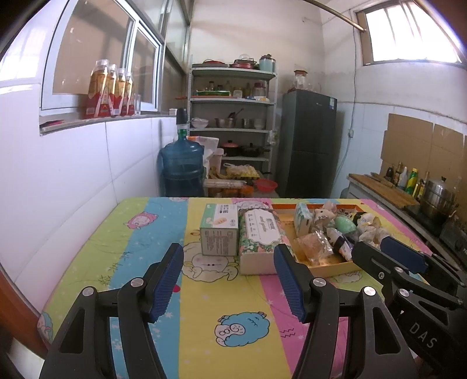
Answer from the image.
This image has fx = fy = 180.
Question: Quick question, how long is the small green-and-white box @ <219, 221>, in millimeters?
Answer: Probably 102mm.

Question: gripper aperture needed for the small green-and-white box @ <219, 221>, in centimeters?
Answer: The small green-and-white box @ <219, 221>: about 6.5cm.

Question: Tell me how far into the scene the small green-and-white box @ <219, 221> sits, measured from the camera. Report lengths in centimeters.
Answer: I'd say 31.7cm.

